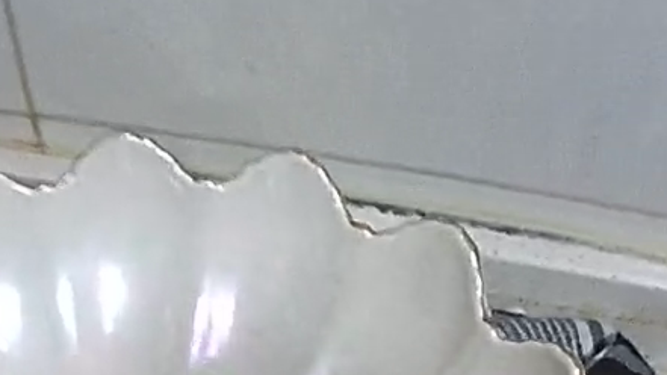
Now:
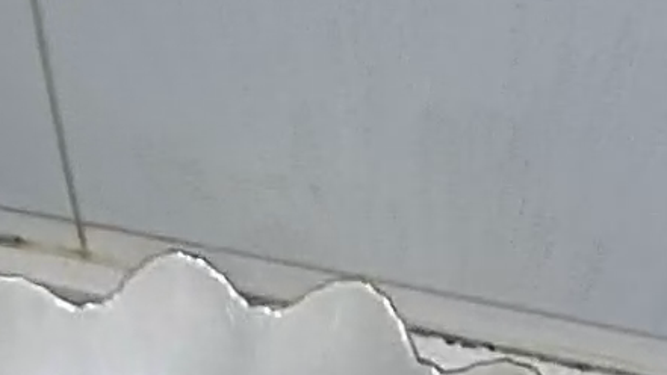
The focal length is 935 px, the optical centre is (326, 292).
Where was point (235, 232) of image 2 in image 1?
[177, 114]
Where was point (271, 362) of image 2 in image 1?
[216, 235]
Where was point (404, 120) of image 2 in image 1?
[331, 0]
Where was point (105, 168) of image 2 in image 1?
[56, 62]
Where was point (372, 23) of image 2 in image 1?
out of view
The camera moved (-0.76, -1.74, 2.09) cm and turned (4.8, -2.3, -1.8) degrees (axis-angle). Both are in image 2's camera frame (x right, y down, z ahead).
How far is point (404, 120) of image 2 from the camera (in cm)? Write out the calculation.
In image 1: (331, 0)
Lens distortion: too large to triangulate
Estimated depth ≈ 27.2 cm
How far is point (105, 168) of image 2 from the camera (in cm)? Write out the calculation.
In image 1: (56, 62)
Lens distortion: too large to triangulate
Estimated depth ≈ 32.4 cm
